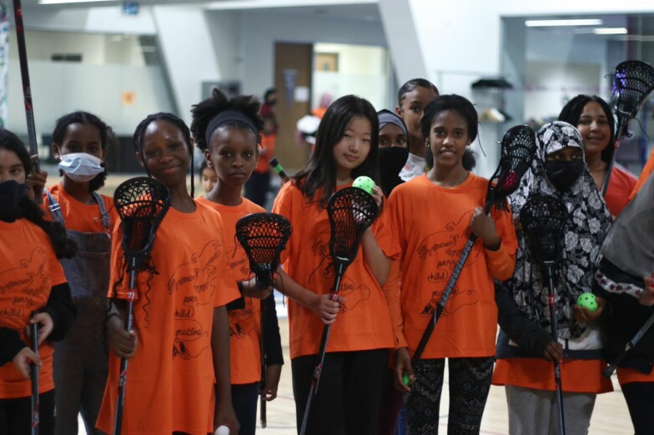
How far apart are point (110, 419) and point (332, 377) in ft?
2.42

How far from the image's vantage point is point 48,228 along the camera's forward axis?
330cm

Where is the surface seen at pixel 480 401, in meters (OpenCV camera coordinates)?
(0.51, 0.61, 3.78)

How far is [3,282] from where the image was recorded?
10.2 feet

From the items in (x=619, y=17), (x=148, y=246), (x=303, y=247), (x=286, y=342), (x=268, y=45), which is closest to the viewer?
(x=148, y=246)

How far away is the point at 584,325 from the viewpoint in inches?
150

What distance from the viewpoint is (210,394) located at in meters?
3.25

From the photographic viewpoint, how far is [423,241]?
3.78 metres

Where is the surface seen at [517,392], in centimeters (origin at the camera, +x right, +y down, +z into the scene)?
(64, 59, 383)

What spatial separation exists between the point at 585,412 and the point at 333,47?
679 inches

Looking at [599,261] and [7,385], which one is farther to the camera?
[599,261]

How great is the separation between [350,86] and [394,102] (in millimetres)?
1229

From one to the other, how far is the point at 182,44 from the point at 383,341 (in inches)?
617

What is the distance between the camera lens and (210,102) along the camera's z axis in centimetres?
368

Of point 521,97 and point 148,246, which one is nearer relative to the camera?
point 148,246

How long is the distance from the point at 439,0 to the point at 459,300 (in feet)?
36.6

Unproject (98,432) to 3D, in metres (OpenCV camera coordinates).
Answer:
(-0.73, 0.69, 3.67)

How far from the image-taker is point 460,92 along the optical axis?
15.1m

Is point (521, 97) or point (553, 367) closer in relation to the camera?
point (553, 367)

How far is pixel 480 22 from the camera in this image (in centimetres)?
1511

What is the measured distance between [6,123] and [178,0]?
10.5 feet

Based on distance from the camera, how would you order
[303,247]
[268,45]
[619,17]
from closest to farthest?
[303,247] → [619,17] → [268,45]

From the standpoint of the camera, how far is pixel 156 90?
61.0 ft
